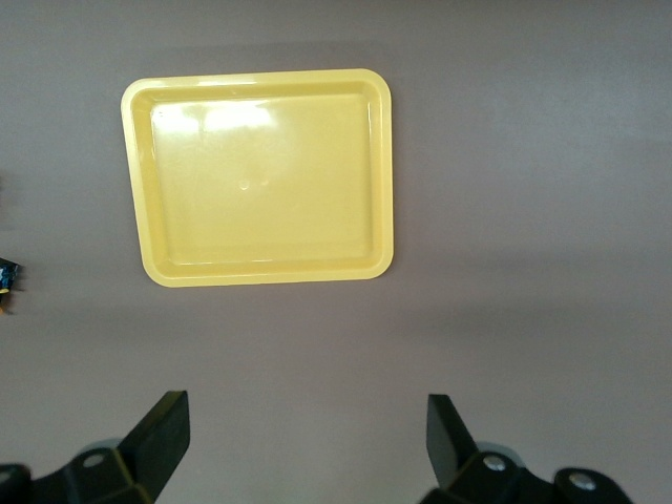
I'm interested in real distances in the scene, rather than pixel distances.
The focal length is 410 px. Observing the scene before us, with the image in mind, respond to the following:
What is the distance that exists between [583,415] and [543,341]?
0.14 m

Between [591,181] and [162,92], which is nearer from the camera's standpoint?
[162,92]

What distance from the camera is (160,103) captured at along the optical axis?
0.52 meters

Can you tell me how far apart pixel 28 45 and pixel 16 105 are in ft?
0.25

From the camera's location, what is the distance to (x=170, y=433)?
13.4 cm

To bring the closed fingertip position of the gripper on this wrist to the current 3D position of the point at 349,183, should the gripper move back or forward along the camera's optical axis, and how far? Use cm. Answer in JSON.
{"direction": "forward", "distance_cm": 38.5}

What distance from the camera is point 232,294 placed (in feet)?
1.90

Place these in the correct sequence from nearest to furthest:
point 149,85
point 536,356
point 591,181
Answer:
point 149,85, point 591,181, point 536,356

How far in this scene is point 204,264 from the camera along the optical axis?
0.57m

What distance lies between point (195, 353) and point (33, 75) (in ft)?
1.40

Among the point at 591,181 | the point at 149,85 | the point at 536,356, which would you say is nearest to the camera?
the point at 149,85

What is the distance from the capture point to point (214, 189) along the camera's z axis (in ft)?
1.80

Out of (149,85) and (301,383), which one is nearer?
(149,85)

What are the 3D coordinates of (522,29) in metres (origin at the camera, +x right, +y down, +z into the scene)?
(0.233, -0.284, 0.511)

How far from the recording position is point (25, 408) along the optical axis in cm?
61.3

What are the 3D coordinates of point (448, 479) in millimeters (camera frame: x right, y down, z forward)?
(32, 65, 117)

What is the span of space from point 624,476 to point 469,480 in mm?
753

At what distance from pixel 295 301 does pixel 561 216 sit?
38.9 cm

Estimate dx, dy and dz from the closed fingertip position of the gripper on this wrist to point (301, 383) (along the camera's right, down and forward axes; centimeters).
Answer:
(-4.4, 13.5, 44.4)

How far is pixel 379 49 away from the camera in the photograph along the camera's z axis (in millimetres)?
515

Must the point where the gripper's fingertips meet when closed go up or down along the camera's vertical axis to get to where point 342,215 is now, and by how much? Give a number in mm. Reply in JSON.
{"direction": "up", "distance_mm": 112}

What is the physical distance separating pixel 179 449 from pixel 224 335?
466 mm

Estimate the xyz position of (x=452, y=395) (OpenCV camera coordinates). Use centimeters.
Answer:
(17.2, 21.5, 61.3)

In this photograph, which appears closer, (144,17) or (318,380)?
(144,17)

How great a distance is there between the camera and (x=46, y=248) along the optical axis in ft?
1.85

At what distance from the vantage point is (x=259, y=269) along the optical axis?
1.832ft

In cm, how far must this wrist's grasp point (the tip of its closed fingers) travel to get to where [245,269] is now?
41.4
